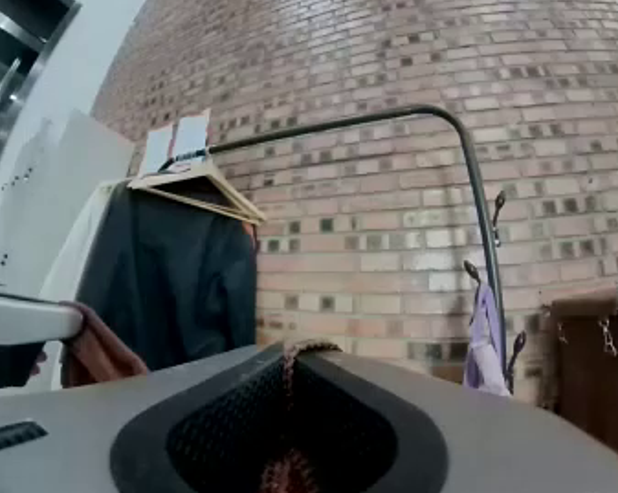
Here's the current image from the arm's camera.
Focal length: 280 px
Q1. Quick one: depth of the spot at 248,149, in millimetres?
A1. 1034 mm

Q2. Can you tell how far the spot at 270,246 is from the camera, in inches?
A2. 36.6 in

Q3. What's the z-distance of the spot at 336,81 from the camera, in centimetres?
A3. 95.0 cm

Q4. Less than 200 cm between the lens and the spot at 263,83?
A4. Yep

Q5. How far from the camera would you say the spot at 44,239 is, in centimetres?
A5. 93.8 cm

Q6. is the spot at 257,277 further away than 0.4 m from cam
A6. Yep

